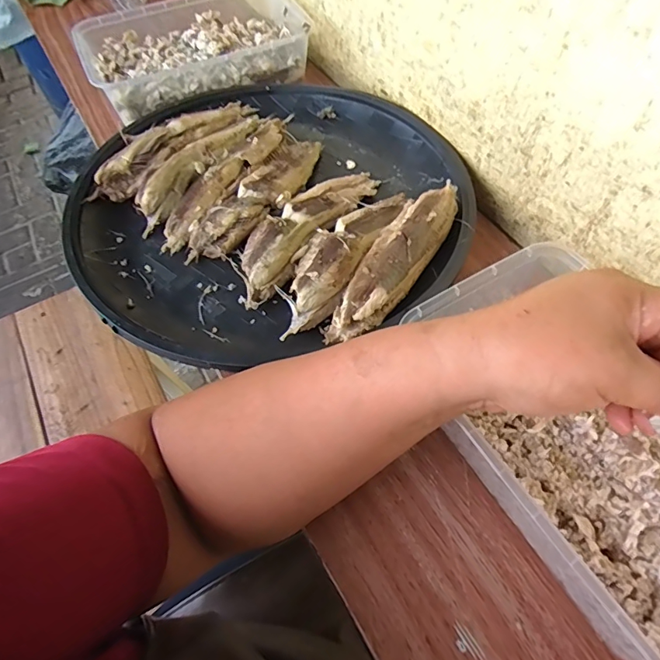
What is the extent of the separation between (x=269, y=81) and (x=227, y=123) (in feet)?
0.334

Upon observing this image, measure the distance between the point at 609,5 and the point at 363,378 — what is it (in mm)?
284

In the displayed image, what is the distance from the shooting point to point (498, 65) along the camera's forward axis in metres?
0.381

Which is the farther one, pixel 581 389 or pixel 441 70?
pixel 441 70

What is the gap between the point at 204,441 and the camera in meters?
0.271

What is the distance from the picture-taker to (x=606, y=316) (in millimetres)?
209

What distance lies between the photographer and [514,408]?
0.222 m

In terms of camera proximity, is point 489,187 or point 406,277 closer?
point 406,277

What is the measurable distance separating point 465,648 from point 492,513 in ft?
0.277

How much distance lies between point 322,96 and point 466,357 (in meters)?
0.431

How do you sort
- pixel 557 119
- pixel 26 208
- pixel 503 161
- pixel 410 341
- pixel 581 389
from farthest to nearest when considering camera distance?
pixel 26 208 → pixel 503 161 → pixel 557 119 → pixel 410 341 → pixel 581 389

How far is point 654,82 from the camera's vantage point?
288 mm

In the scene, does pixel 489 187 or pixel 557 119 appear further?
pixel 489 187

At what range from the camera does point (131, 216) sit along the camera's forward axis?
446mm

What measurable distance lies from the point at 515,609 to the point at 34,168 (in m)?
1.945

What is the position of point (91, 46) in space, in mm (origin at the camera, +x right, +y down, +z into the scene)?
(-285, -339, 549)

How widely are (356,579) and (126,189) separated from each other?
1.297 ft

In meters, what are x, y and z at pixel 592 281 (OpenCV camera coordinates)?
(0.126, -0.023, 0.220)

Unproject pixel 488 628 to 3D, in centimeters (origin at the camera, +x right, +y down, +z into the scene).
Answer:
(10.0, 18.8, 28.9)

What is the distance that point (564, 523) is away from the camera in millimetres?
282

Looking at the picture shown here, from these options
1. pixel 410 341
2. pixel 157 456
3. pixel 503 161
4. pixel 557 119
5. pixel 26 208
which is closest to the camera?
pixel 410 341

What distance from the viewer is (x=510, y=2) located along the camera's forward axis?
34.6 centimetres

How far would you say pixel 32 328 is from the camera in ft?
2.569
